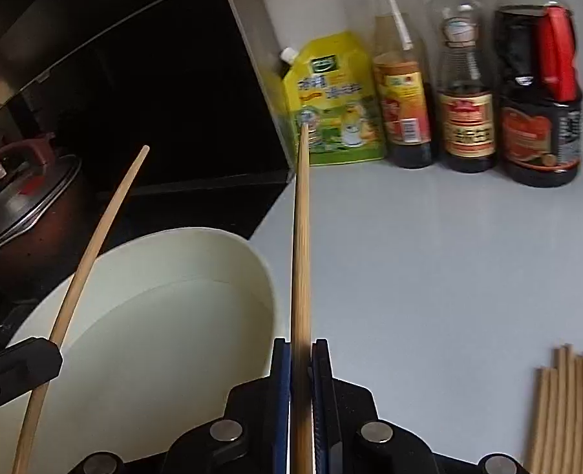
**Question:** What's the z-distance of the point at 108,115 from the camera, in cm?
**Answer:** The distance between the lens and the point at 108,115 is 62.4 cm.

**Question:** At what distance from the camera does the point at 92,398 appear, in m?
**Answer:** Looking through the camera, the point at 92,398 is about 0.308 m away.

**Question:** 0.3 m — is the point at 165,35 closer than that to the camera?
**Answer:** no

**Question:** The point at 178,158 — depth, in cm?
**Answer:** The camera is separated from the point at 178,158 by 62.9 cm.

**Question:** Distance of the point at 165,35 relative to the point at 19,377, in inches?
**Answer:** The distance from the point at 19,377 to the point at 165,35 is 19.4 in.

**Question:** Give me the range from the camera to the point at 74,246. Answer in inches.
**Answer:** The point at 74,246 has a depth from the camera of 16.2 in.

